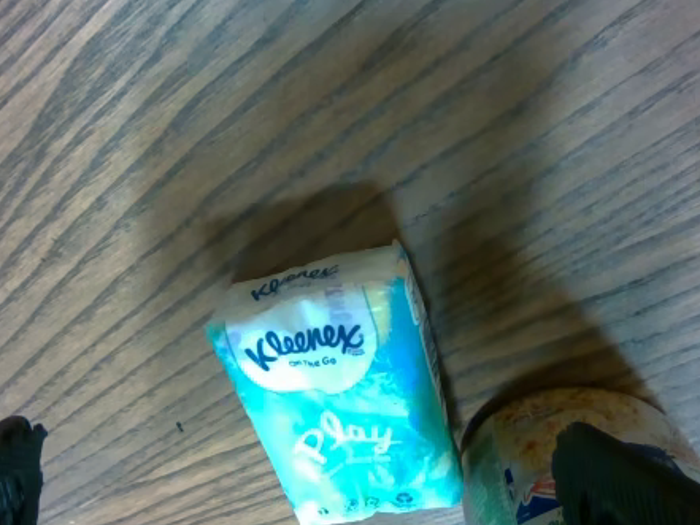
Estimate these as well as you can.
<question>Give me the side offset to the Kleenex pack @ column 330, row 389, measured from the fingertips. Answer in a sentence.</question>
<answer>To be in line with the Kleenex pack @ column 330, row 389, the fingertips should slide 0.5 cm right.</answer>
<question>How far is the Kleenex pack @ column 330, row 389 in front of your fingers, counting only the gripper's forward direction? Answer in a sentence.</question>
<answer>Along the gripper's pointing direction, the Kleenex pack @ column 330, row 389 lies ahead of the fingertips by 3.3 cm.</answer>
